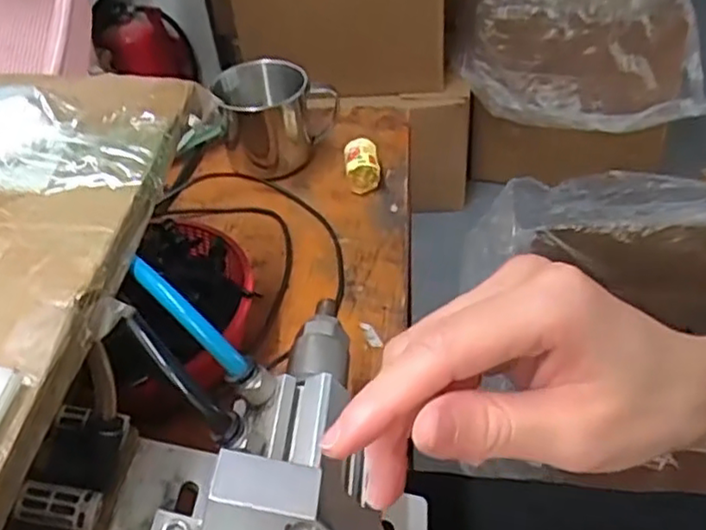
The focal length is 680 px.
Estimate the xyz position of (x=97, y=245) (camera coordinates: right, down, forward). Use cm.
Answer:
(-10.0, -0.8, 26.5)

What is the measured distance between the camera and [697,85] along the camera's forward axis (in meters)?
1.385

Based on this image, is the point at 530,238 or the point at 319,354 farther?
the point at 530,238

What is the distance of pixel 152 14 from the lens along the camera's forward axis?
166.2 cm

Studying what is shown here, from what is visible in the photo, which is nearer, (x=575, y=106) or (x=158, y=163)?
(x=158, y=163)

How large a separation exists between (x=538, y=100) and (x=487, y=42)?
17.8cm

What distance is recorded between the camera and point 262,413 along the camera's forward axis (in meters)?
0.270

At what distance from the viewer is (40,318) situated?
0.772 feet

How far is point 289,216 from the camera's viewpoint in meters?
0.501

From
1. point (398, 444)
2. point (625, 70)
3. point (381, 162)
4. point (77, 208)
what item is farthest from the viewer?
point (625, 70)

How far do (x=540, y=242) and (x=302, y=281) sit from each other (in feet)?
1.717

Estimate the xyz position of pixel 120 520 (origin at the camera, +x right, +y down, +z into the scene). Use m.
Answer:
(-0.096, 0.105, 0.279)

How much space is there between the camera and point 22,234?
0.897 ft

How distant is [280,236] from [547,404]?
0.316m

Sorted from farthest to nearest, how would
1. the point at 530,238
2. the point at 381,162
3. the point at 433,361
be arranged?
the point at 530,238 > the point at 381,162 > the point at 433,361

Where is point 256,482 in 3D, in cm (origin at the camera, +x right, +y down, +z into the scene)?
(-3.3, 7.5, 23.3)

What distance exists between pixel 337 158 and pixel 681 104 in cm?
108.5

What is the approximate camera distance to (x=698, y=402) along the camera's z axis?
0.681 feet

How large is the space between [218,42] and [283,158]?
4.820ft

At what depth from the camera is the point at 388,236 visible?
1.572 ft

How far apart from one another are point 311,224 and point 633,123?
115.9 cm

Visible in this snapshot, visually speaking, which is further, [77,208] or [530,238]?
[530,238]

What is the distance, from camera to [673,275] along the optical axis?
933 mm
